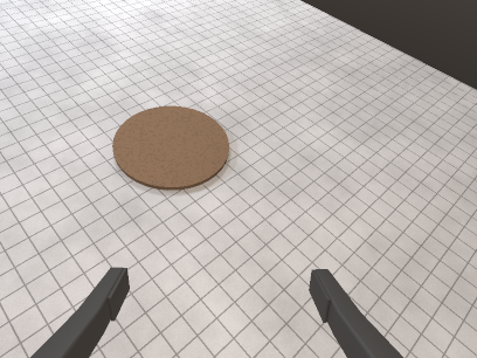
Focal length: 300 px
finger-to-coaster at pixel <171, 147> gap (mm) = 178
in-plane offset from the tool axis to the spot at pixel <254, 38> (mm) = right by 44, up by 130
the spot at pixel <59, 221> offset left or right of the fingertips (mm) = left by 117
forward gap from the jaw tips along the gripper's axis to the spot at pixel <254, 38> (mm) = 358
the spot at pixel <59, 221> distance along gripper axis (mm) = 106
